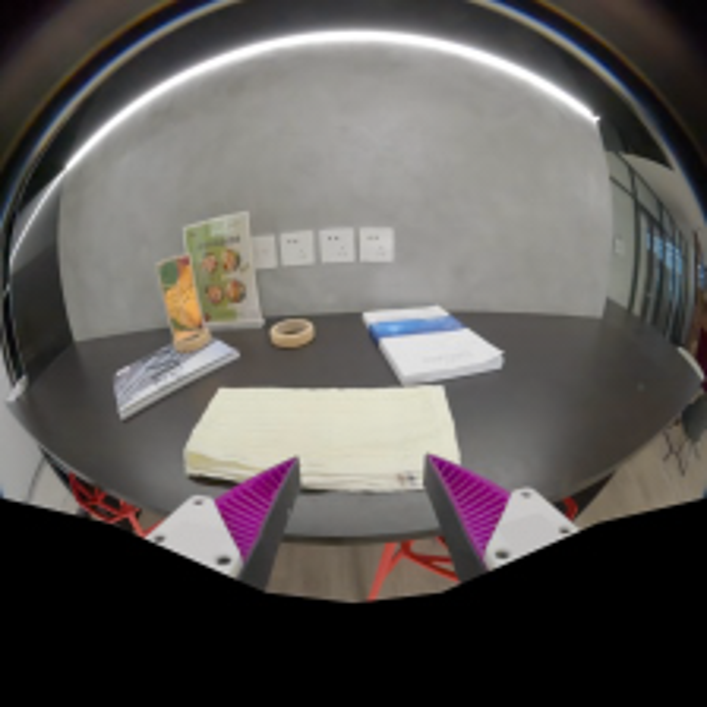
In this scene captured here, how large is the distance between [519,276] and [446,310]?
0.268 metres

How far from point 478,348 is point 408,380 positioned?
0.175 m

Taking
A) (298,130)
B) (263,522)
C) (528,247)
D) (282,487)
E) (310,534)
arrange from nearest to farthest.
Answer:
1. (263,522)
2. (282,487)
3. (310,534)
4. (298,130)
5. (528,247)

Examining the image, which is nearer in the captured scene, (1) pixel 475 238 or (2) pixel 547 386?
(2) pixel 547 386

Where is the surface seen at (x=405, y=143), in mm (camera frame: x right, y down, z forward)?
(133, -540, 550)

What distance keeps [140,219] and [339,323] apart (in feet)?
2.416

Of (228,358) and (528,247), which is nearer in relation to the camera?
(228,358)

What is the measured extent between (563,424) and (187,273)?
0.797 metres

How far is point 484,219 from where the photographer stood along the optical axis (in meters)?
0.642

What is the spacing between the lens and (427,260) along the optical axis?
0.699m

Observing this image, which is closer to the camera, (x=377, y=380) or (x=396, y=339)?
(x=377, y=380)

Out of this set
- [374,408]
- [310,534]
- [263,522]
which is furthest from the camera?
[374,408]

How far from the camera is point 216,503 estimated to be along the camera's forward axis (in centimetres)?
9.1

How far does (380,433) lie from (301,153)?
26.40 inches

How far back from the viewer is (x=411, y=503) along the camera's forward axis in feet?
0.862

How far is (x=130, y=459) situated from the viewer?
0.292 metres

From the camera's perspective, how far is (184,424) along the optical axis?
37.7 cm

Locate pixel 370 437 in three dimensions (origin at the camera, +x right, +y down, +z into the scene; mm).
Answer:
(21, 107, 338)

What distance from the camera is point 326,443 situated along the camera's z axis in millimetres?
335

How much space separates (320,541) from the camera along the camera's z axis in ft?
0.773

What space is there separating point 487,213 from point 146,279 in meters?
1.056

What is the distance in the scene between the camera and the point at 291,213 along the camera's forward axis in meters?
0.633

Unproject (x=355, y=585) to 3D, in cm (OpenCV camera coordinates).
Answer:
(0.5, 101.4, 87.0)
